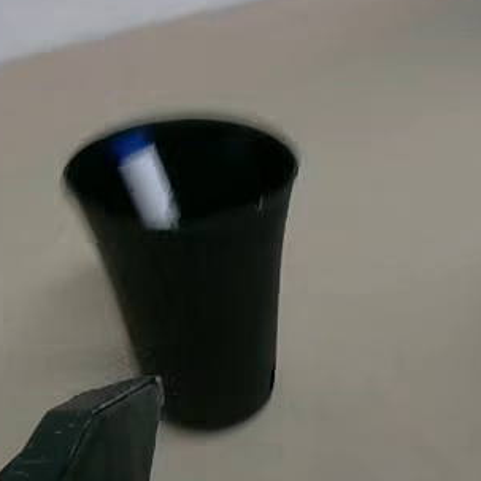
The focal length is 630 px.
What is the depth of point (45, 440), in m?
0.073
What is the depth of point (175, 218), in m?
0.251
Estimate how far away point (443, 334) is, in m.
0.315
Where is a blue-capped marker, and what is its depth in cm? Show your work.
Location: (140, 167)
Edge pixels: (127, 190), (165, 173)
Span in the image = sqrt((165 - 127)**2 + (190 - 173)**2) = 42 px
Physical span ~ 1.6 cm
Depth = focal length * physical span / span in the image = 630 * 1.6 / 42 = 24.0 cm
